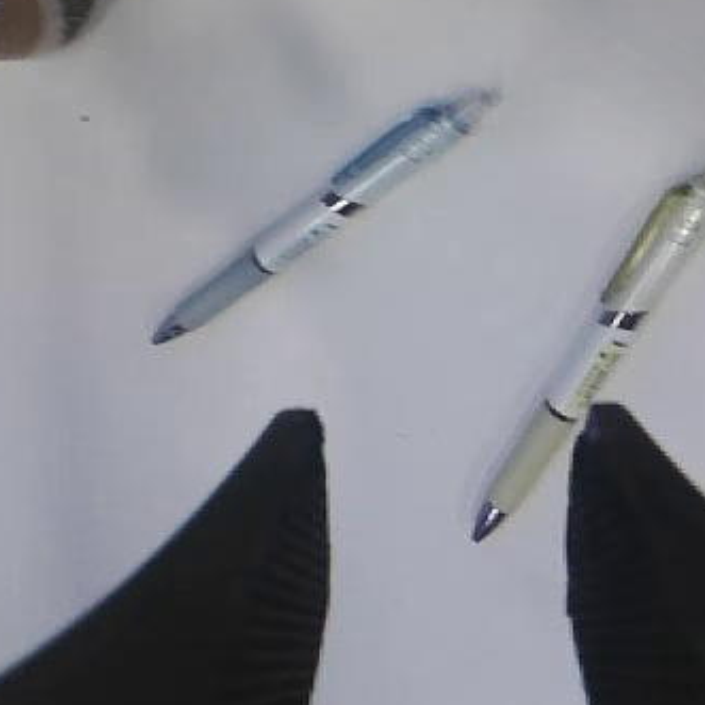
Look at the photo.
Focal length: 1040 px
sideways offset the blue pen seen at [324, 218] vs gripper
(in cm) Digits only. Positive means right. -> -3.5
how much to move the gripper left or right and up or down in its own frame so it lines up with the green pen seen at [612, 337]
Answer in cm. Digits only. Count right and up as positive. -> +5.3, -8.8
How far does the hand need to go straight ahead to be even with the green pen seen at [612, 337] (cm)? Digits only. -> 16.7
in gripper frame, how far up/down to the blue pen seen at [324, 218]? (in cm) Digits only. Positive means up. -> -6.8
